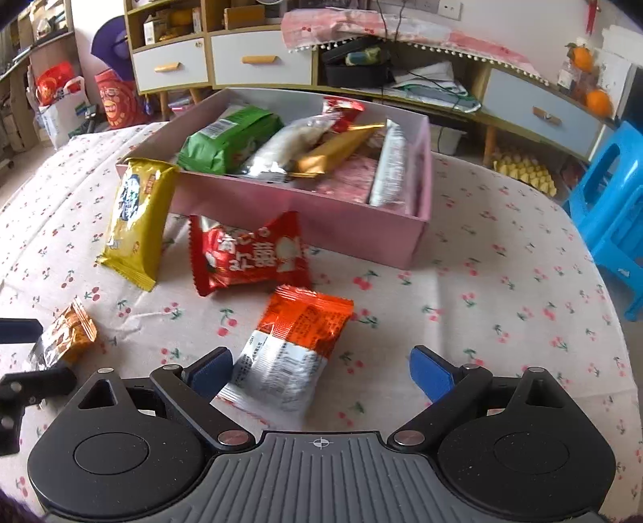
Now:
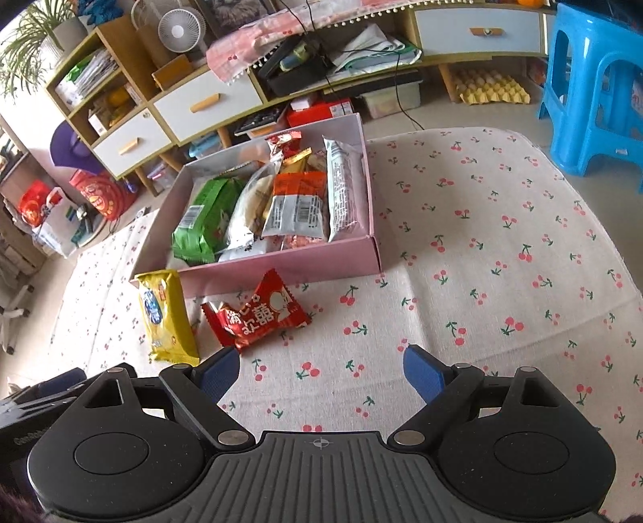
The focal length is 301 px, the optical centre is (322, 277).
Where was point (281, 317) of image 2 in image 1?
[284, 268]
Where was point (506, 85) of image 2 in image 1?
[539, 172]
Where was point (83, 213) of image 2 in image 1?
[92, 113]
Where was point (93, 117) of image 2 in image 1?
[150, 24]
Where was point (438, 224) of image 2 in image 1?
[475, 249]
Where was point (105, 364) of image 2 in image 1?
[45, 253]
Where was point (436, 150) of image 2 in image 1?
[485, 184]
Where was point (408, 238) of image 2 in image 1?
[442, 249]
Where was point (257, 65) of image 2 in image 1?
[325, 47]
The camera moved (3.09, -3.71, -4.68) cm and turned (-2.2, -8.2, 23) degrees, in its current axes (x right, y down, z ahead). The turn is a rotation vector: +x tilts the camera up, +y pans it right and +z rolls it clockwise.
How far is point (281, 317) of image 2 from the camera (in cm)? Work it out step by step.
Match in image 1: (284, 268)
Lens distortion: small
With the camera's turn undone = (284, 268) rotated by (2.2, 8.2, -23) degrees = (323, 264)
Parallax in y = 264 - 317 = -53 px
Pixels from centre = 264 - 277 = -13 px
Depth = (focal length * move down - pixels from centre * move ahead) / parallax = (301 * (-3.71) - (-13) * (-4.68)) / (-53) = (-1116.71 - 60.84) / (-53) = -1177.55 / (-53) = 22.2 cm
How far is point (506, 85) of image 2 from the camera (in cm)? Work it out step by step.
Match in image 1: (539, 172)
Lens distortion: too large to triangulate
Depth by eye ~ 81.7 cm
